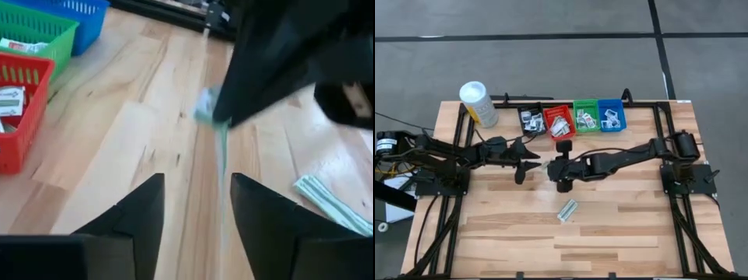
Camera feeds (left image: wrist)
i need the depth for pixel <253, 230>
Estimated at 0.084 m.
I'm trying to tell which is farther from the camera, pixel <353, 44> or pixel <107, 229>.
It would be pixel <353, 44>.
From this vantage point, how far off is pixel <154, 109>?
0.319 m.
How much distance separates the camera from pixel <326, 35>?
It's 0.130 m away.
What's the depth to pixel <84, 181>?
I'd say 0.219 m.
How far away from the viewer does pixel <98, 138> sit?
It's roughly 0.259 m from the lens.
